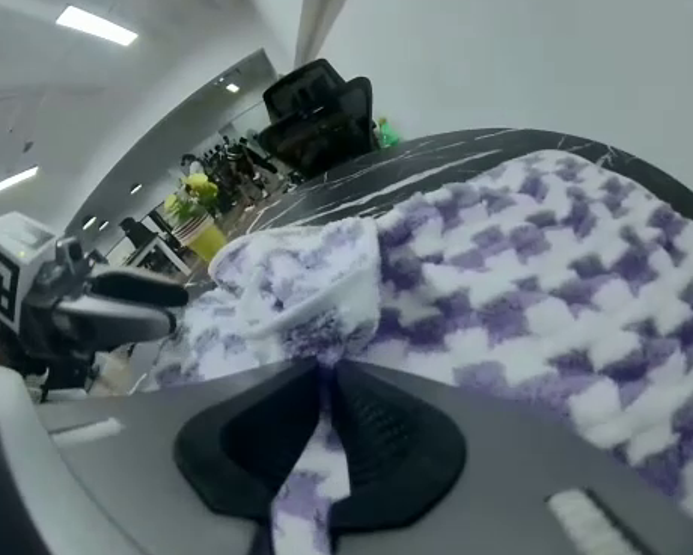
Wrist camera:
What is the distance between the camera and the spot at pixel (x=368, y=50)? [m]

about 0.877 meters

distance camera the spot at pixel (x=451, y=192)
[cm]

about 18.0 centimeters

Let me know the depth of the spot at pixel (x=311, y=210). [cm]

about 38.3 centimeters

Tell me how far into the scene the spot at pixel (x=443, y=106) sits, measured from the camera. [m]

about 0.739 meters

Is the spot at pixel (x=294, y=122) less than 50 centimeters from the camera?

no

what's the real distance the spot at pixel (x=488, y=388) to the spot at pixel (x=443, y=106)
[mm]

about 1035 millimeters

